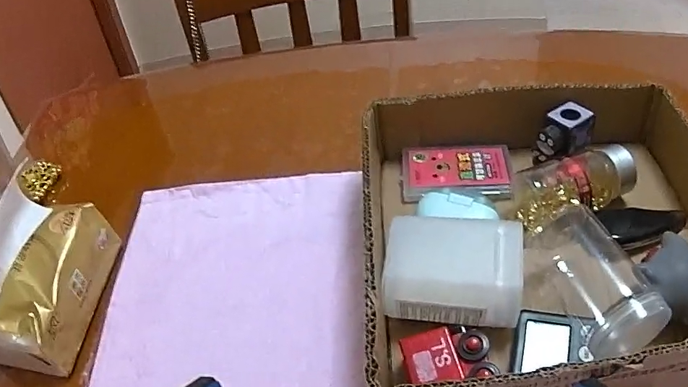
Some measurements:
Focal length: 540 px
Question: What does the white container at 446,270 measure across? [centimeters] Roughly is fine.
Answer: 8 centimeters

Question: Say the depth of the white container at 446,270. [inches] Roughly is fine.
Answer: 12 inches

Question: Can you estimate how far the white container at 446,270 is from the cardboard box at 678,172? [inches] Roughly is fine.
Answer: 9 inches

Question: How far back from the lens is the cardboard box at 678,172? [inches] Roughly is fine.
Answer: 15 inches

